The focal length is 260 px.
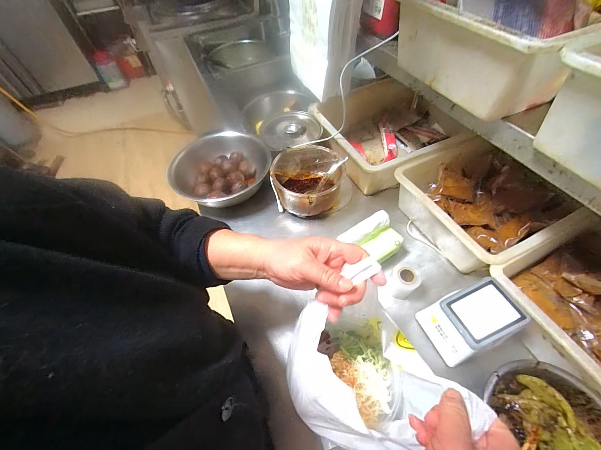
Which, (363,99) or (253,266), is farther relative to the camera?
(363,99)

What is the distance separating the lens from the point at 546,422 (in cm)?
39.3

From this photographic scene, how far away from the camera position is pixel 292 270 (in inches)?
10.42

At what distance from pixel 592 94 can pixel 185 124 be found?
2574 mm

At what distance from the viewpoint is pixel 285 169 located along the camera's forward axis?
65.1cm

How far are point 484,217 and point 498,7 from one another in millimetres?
384

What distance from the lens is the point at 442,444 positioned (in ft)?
0.608

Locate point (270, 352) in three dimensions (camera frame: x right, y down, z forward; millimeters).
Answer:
(-58, 240, 490)

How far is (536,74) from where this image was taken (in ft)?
1.052

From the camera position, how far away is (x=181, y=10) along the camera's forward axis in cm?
164.9

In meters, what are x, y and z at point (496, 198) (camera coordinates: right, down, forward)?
(0.459, -0.062, 0.608)

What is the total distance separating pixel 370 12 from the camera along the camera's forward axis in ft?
1.899

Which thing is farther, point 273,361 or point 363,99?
point 363,99

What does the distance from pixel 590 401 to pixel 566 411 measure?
38mm

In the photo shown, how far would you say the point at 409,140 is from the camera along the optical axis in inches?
32.78

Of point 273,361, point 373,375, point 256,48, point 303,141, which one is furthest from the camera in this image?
point 256,48

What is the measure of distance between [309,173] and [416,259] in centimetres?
32.7

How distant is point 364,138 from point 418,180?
0.901ft

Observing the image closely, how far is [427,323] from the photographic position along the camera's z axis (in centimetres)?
48.2

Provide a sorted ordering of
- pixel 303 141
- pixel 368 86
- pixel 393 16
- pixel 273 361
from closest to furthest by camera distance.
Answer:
pixel 273 361 < pixel 393 16 < pixel 303 141 < pixel 368 86

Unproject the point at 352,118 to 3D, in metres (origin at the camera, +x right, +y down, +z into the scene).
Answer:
(0.174, -0.356, 0.871)

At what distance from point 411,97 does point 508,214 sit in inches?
17.88

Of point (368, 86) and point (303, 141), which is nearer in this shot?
point (303, 141)
